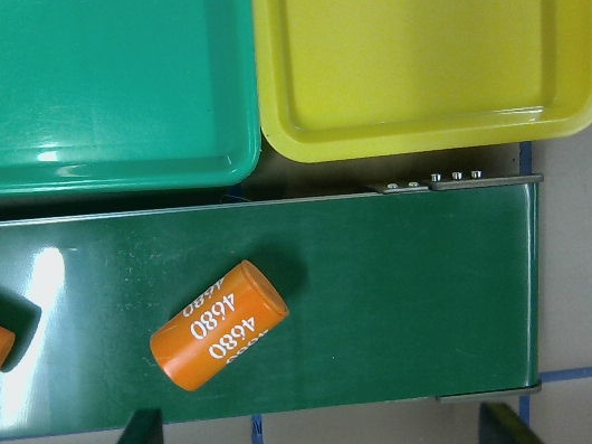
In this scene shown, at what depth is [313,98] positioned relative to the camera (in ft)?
1.320

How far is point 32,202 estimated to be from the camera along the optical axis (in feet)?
1.291

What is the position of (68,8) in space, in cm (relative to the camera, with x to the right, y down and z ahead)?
(-16.5, -15.5, 37.3)

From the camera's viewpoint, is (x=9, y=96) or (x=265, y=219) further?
(x=9, y=96)

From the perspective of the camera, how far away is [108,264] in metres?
0.343

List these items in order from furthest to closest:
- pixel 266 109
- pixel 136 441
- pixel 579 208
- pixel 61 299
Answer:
pixel 579 208
pixel 266 109
pixel 61 299
pixel 136 441

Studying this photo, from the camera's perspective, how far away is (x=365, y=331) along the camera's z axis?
366mm

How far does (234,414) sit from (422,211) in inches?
7.61

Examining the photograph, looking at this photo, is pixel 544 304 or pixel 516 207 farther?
pixel 544 304

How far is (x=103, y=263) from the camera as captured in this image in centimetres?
34.2

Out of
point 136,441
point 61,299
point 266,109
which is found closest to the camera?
point 136,441

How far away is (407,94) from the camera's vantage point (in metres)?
0.409

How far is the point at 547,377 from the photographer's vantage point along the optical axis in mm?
461

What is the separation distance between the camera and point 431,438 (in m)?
0.458

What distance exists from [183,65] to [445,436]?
38.0 centimetres

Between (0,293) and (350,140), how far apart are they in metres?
0.264

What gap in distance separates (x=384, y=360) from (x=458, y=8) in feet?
0.886

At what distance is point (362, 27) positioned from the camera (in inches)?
15.66

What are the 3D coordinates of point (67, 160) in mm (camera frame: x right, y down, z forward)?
(-173, -47, 390)

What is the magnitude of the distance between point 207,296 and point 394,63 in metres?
0.227

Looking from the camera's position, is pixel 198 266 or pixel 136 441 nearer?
pixel 136 441

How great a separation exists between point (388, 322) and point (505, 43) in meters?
0.235

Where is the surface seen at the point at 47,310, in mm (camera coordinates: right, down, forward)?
(-168, 60, 344)
